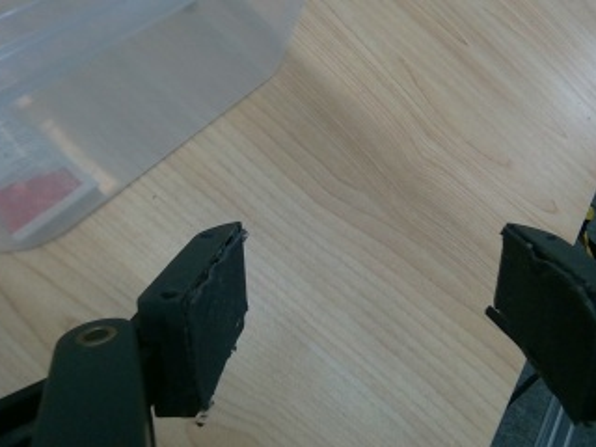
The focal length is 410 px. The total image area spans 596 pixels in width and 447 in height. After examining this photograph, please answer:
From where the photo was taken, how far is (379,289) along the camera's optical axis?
197mm

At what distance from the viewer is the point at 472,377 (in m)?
0.195

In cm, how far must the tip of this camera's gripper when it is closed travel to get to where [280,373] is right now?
8.6

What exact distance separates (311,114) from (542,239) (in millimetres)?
155

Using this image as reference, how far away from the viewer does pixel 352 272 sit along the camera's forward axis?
0.643 ft

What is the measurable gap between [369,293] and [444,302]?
43 millimetres

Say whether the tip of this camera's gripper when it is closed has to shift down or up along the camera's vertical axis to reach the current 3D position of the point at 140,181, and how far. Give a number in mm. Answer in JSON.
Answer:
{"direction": "up", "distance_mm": 27}

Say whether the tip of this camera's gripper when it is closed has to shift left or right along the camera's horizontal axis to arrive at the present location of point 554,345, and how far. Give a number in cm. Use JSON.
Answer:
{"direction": "right", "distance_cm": 3.0}

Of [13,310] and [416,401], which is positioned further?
[416,401]

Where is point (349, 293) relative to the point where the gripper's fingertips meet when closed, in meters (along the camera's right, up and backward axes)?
(0.005, -0.025, -0.081)

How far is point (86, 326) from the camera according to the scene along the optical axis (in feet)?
0.236

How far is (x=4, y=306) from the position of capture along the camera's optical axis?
0.154 metres

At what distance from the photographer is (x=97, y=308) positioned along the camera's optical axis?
161 millimetres

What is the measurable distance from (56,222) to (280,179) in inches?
3.73

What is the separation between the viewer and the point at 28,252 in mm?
162

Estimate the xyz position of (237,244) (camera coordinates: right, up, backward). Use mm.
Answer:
(-14, -5, -97)

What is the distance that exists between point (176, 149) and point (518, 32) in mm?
275

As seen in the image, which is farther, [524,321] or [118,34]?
[118,34]

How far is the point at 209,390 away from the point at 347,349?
11.3cm

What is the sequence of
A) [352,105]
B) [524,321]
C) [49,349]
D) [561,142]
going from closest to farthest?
[524,321], [49,349], [352,105], [561,142]

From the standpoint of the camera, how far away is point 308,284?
0.188 meters

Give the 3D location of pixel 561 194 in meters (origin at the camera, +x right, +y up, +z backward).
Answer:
(0.177, 0.019, -0.255)

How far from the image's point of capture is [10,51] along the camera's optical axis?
0.507 feet

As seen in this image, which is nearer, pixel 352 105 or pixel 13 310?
pixel 13 310

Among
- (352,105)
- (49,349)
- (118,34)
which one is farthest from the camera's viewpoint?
(352,105)

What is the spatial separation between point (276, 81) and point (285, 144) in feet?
0.126

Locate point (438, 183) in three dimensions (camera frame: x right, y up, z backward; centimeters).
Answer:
(8.2, 2.3, -22.9)
